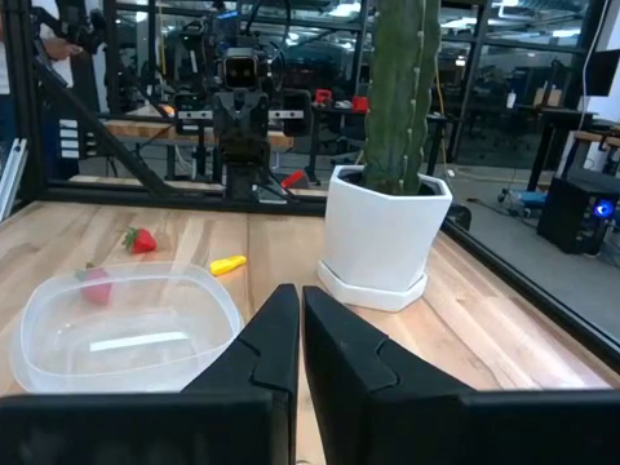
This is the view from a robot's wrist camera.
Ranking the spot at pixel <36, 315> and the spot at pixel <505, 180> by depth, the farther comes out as the spot at pixel <505, 180>.
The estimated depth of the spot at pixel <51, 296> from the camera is 0.353 m.
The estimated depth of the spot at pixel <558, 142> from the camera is 4.057 m.
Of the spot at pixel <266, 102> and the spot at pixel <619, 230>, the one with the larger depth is the spot at pixel <619, 230>.
